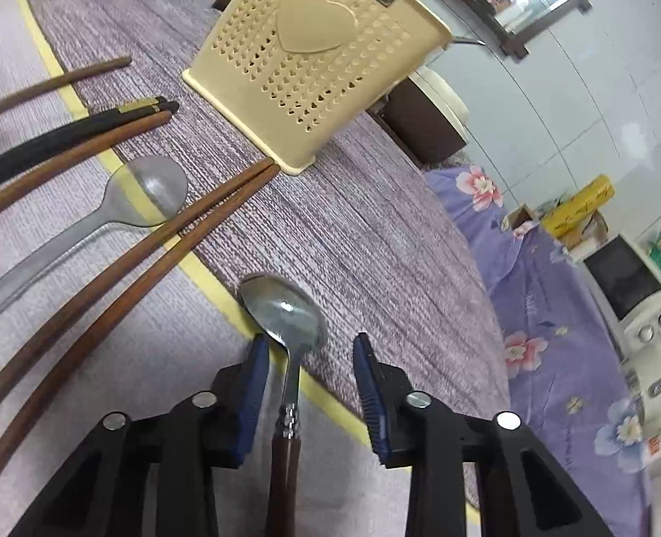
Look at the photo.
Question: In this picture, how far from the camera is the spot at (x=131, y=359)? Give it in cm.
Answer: approximately 8.4 centimeters

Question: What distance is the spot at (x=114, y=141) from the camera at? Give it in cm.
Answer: approximately 11.6 centimeters

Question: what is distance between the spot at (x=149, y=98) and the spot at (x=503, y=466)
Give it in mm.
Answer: approximately 231 millimeters

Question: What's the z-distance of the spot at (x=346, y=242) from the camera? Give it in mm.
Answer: approximately 223 millimeters

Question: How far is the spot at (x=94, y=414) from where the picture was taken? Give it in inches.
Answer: approximately 2.6 inches

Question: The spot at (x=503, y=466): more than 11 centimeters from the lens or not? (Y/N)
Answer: N

